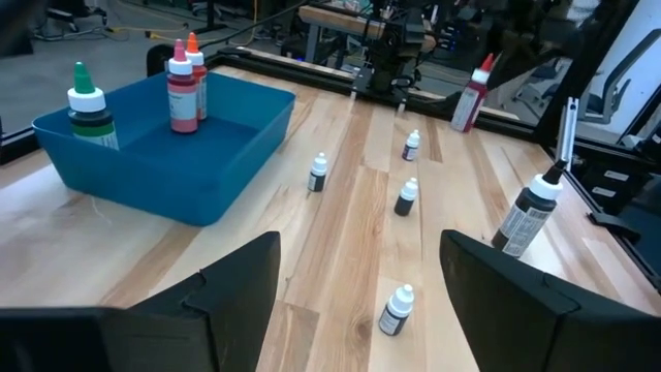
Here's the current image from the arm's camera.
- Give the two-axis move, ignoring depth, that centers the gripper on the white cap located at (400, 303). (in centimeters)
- You'd go 4cm right and 11cm down.
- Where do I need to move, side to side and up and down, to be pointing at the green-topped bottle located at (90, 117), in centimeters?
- I'd say 23cm left and 1cm up.
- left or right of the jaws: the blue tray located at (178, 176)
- Left!
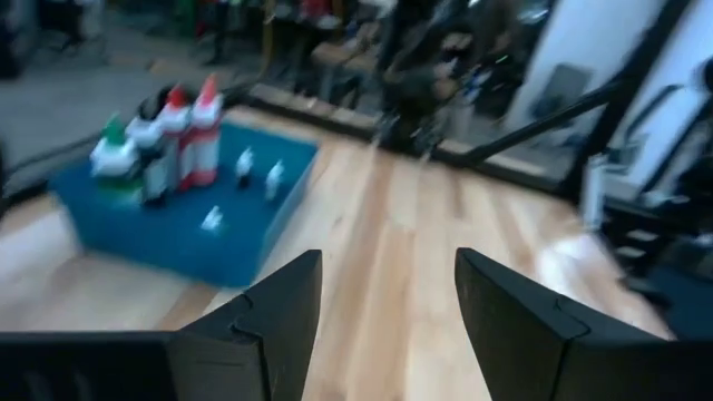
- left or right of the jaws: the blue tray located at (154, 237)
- Left!
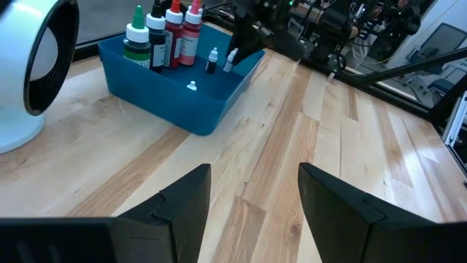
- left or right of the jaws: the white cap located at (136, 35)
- Left!
